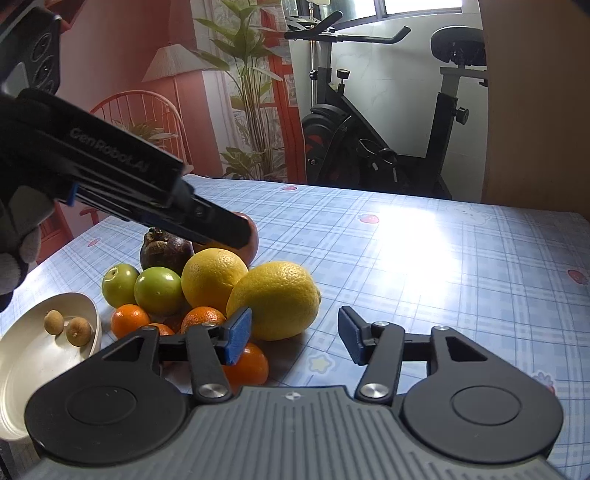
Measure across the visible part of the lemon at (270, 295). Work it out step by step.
True size ≈ 5.4 cm
Endpoints: (245, 275), (308, 326)
Apparent size = √((308 − 245)² + (326 − 275)²) = 81 px
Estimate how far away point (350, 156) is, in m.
1.102
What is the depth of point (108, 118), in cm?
70.9
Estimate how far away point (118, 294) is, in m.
0.225
